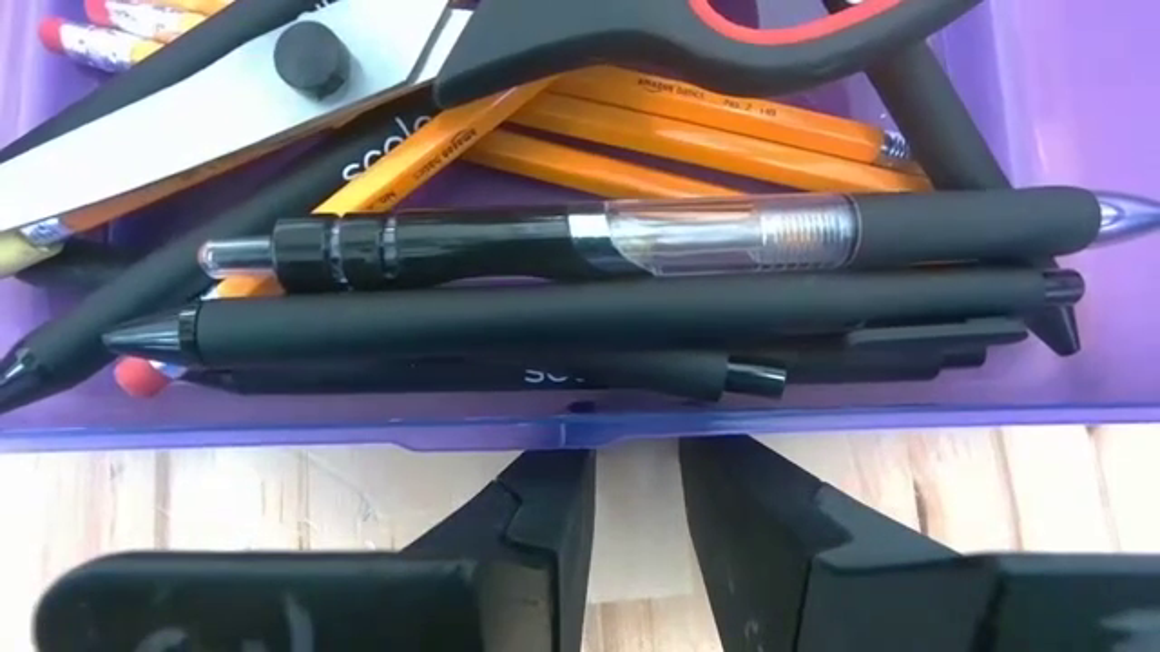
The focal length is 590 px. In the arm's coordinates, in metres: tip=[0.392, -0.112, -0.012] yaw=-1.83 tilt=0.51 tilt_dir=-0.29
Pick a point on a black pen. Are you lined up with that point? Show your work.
Black pen: at (727, 314)
Spot straight below the gripper: (639, 429)
Gap right in the image ≈ 0.010 m
Gap up in the image ≈ 0.017 m
Image right, in the arm's axes = (cos(yaw), sin(yaw)) = (cos(-1.83), sin(-1.83)) = (-0.256, -0.967)
Image up, in the arm's axes = (-sin(yaw), cos(yaw)) = (0.967, -0.256)
Move = gap right × image right + gap up × image up = 0.010 × (-0.256, -0.967) + 0.017 × (0.967, -0.256) = (0.014, -0.014) m
Goal = tip + move = (0.392, -0.112) + (0.014, -0.014) = (0.406, -0.126) m
Distance to move = √(0.014² + (-0.014)²) = 0.01980 m
Lined up (within 0.02 m)? 0.01980 < 0.02, so yes
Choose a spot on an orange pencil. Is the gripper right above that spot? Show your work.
Orange pencil: at (662, 136)
Spot straight below the gripper: (639, 429)
Gap right in the image ≈ 0.003 m
Gap up in the image ≈ 0.050 m
Image right, in the arm's axes = (cos(yaw), sin(yaw)) = (cos(-1.83), sin(-1.83)) = (-0.256, -0.967)
Image up, in the arm's axes = (-sin(yaw), cos(yaw)) = (0.967, -0.256)
Move = gap right × image right + gap up × image up = 0.003 × (-0.256, -0.967) + 0.050 × (0.967, -0.256) = (0.048, -0.016) m
Goal = tip + move = (0.392, -0.112) + (0.048, -0.016) = (0.440, -0.128) m
Distance to move = √(0.048² + (-0.016)²) = 0.051 m
Lined up (within 0.02 m)? 0.051 ≥ 0.02, so no
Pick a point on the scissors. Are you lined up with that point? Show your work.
Scissors: at (359, 51)
Spot straight below the gripper: (639, 429)
Gap right in the image ≈ -0.042 m
Gap up in the image ≈ 0.053 m
Image right, in the arm's axes = (cos(yaw), sin(yaw)) = (cos(-1.83), sin(-1.83)) = (-0.256, -0.967)
Image up, in the arm's axes = (-sin(yaw), cos(yaw)) = (0.967, -0.256)
Move = gap right × image right + gap up × image up = -0.042 × (-0.256, -0.967) + 0.053 × (0.967, -0.256) = (0.062, 0.027) m
Goal = tip + move = (0.392, -0.112) + (0.062, 0.027) = (0.454, -0.085) m
Distance to move = √(0.062² + 0.027²) = 0.068 m
Lined up (within 0.02 m)? 0.068 ≥ 0.02, so no
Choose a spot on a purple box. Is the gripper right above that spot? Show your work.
Purple box: at (1034, 53)
Spot straight below the gripper: (639, 429)
Gap right in the image ≈ 0.086 m
Gap up in the image ≈ 0.080 m
Image right, in the arm's axes = (cos(yaw), sin(yaw)) = (cos(-1.83), sin(-1.83)) = (-0.256, -0.967)
Image up, in the arm's axes = (-sin(yaw), cos(yaw)) = (0.967, -0.256)
Move = gap right × image right + gap up × image up = 0.086 × (-0.256, -0.967) + 0.080 × (0.967, -0.256) = (0.055, -0.104) m
Goal = tip + move = (0.392, -0.112) + (0.055, -0.104) = (0.447, -0.216) m
Distance to move = √(0.055² + (-0.104)²) = 0.118 m
Lined up (within 0.02 m)? 0.118 ≥ 0.02, so no
